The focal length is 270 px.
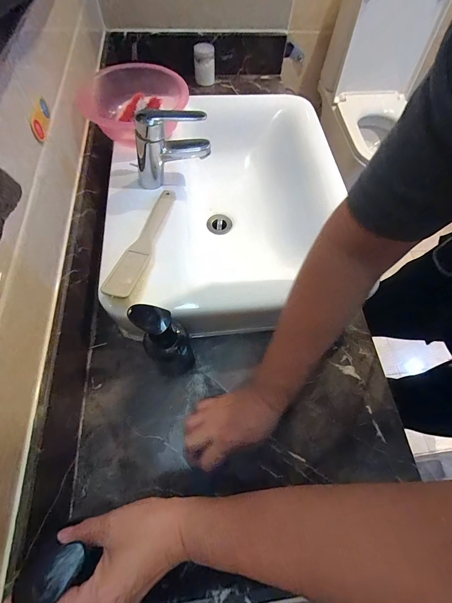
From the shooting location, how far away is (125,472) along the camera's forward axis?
392mm

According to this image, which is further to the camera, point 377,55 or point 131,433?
point 377,55

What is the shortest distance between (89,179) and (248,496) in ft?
1.845

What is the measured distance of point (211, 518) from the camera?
24.3 cm

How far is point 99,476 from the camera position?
0.389 meters

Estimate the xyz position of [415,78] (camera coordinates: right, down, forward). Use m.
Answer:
(0.806, -0.948, 1.167)

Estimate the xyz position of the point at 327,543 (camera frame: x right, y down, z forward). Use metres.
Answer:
(0.077, 0.183, 0.208)

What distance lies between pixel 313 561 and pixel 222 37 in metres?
1.098

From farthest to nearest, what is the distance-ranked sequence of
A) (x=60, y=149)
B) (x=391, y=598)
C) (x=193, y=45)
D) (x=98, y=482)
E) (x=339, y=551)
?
(x=193, y=45)
(x=60, y=149)
(x=98, y=482)
(x=339, y=551)
(x=391, y=598)

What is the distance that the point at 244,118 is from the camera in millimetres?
615

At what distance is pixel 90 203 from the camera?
0.526m

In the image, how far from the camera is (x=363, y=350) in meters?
0.488

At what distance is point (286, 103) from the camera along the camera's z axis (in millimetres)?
623

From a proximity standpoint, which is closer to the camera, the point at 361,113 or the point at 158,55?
the point at 158,55

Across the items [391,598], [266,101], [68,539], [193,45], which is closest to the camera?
[391,598]

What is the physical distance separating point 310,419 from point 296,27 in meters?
1.441

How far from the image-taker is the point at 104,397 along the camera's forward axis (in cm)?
43.5

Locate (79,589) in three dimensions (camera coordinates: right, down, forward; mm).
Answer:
(-118, 231, 219)

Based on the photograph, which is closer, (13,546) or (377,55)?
(13,546)

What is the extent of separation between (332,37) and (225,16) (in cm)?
75.4

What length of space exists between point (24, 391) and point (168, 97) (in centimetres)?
60.7

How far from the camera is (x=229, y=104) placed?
61.4 centimetres

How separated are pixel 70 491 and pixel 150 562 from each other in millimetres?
217
